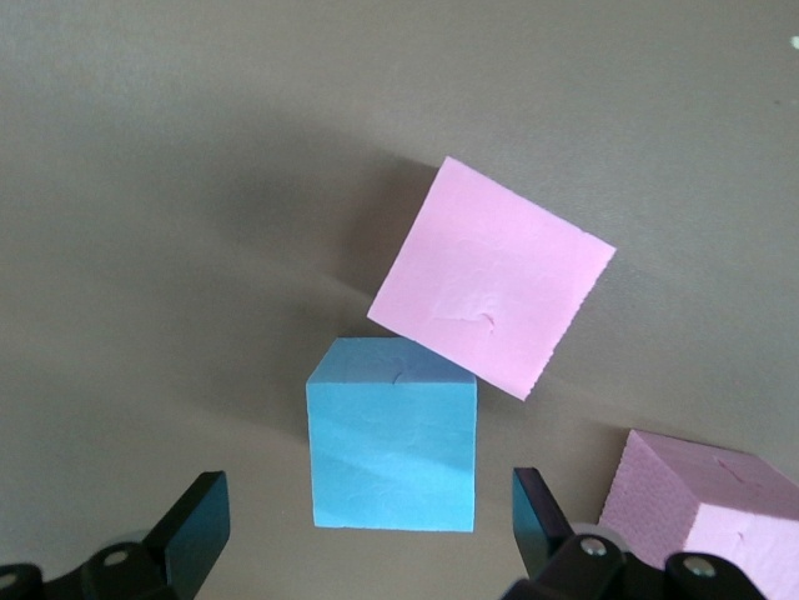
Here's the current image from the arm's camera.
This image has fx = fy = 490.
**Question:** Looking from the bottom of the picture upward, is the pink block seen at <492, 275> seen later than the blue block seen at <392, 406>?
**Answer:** Yes

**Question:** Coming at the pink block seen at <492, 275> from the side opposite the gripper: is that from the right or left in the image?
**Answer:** Right

